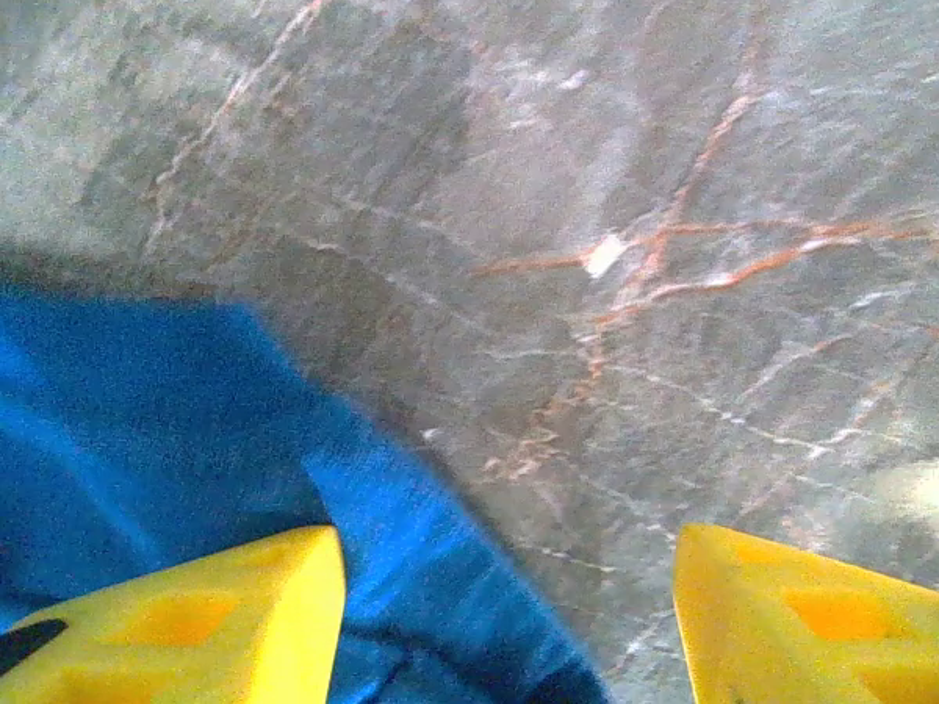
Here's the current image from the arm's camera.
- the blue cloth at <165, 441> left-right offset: 5.0cm left
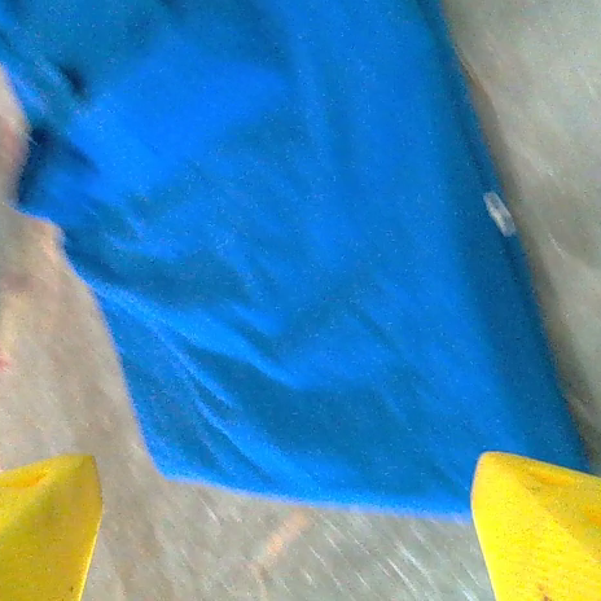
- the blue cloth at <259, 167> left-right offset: 1.0cm left
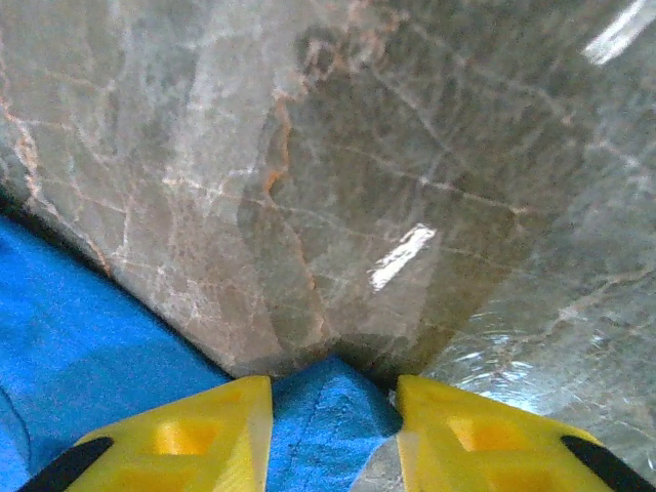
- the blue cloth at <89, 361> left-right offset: 6.8cm left
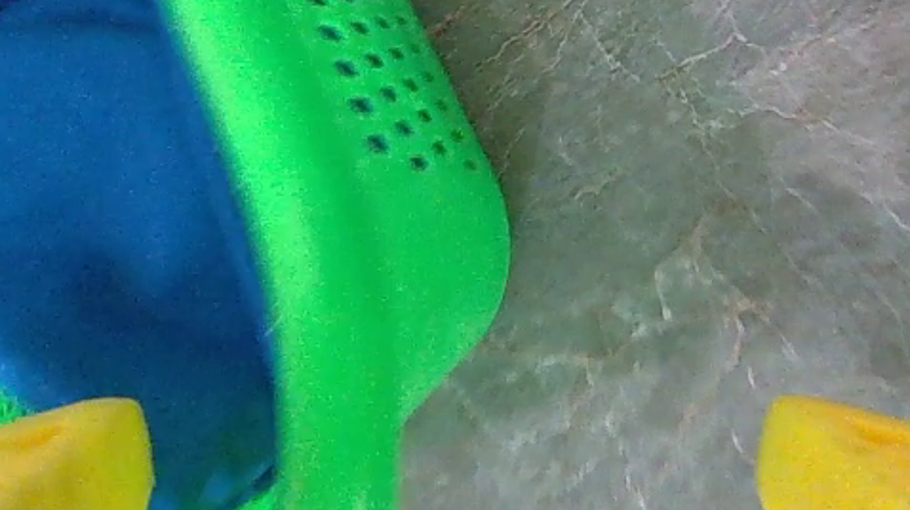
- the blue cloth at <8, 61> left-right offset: 9.6cm left
